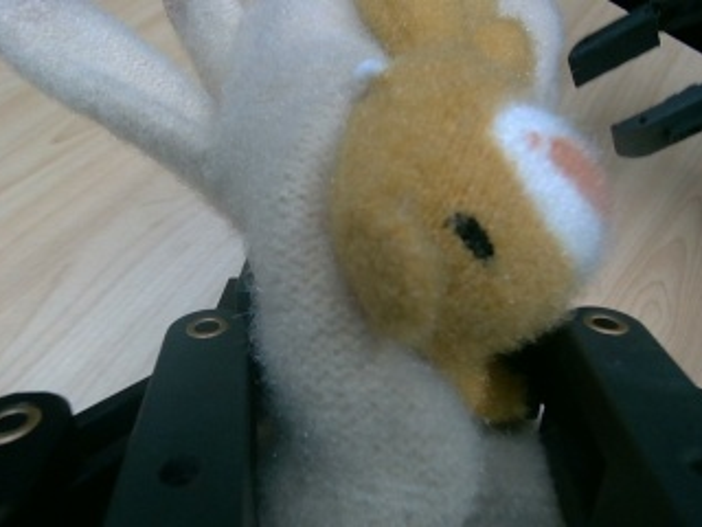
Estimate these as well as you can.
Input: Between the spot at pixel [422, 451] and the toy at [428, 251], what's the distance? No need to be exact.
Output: approximately 3 cm
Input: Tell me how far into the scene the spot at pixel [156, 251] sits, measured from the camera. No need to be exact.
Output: approximately 23 cm
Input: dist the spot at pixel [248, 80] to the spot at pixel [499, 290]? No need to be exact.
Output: approximately 6 cm
